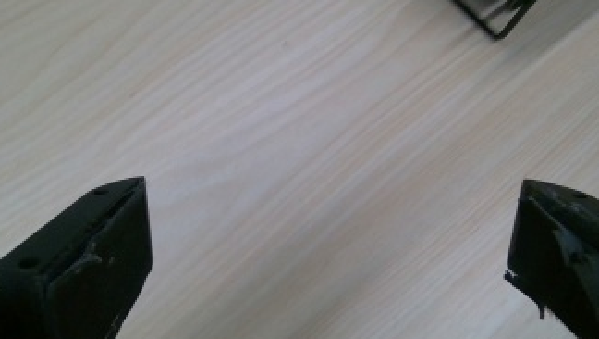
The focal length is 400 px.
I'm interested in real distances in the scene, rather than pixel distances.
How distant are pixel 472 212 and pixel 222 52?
0.164 metres

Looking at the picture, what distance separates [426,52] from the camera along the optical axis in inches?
9.49

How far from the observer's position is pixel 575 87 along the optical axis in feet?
0.778

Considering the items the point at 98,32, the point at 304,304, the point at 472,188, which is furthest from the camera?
the point at 98,32

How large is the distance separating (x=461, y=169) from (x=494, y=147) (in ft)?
0.080

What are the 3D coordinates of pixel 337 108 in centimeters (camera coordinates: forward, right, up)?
(22.6, 2.1, 3.4)

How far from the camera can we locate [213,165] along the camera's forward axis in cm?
21.2

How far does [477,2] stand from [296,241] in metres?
0.188

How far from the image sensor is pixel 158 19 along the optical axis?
0.790 ft

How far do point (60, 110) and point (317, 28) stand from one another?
0.154 meters

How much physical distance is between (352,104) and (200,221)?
0.104 meters

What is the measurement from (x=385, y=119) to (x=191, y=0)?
13.9 cm

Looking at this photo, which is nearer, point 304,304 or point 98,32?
point 304,304

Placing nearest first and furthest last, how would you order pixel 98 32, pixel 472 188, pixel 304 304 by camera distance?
1. pixel 304 304
2. pixel 472 188
3. pixel 98 32

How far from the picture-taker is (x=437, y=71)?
0.777 ft

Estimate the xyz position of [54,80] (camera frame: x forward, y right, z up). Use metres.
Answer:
(0.224, -0.138, 0.050)

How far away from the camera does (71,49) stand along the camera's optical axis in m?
0.231

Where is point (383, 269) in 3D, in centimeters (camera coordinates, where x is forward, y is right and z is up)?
(19.8, 4.1, -4.9)

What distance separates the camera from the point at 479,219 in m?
0.208

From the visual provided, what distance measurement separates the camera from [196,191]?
207mm

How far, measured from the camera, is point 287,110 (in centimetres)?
22.4

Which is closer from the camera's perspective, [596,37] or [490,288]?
[490,288]

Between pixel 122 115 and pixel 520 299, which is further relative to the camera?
pixel 122 115
